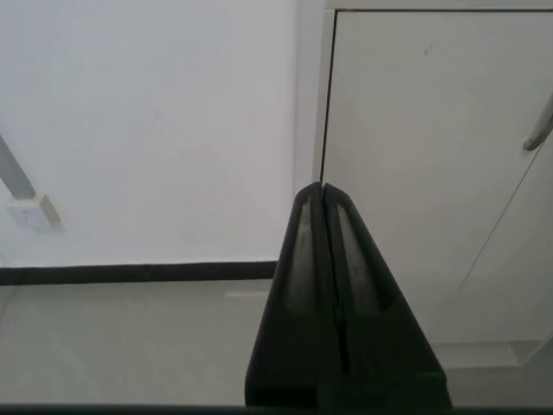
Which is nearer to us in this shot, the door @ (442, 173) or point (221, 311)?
the door @ (442, 173)
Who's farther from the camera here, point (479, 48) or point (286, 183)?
point (286, 183)
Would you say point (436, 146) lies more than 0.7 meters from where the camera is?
no
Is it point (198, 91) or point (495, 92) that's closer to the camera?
point (495, 92)
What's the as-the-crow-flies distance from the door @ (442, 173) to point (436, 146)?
0.035 meters
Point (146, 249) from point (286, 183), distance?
0.312 meters
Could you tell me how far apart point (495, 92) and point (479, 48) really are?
0.045 meters
